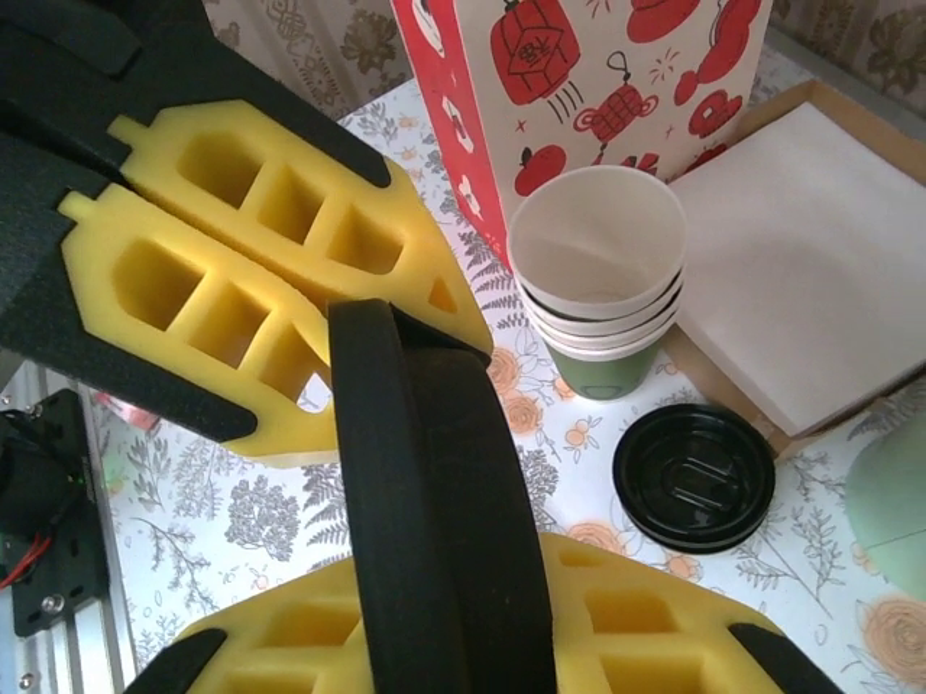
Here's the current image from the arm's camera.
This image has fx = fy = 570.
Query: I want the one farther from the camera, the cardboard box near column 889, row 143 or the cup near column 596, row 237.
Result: The cardboard box
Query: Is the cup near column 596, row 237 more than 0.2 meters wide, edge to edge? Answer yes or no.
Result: No
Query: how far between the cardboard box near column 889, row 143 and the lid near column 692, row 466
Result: 0.271 meters
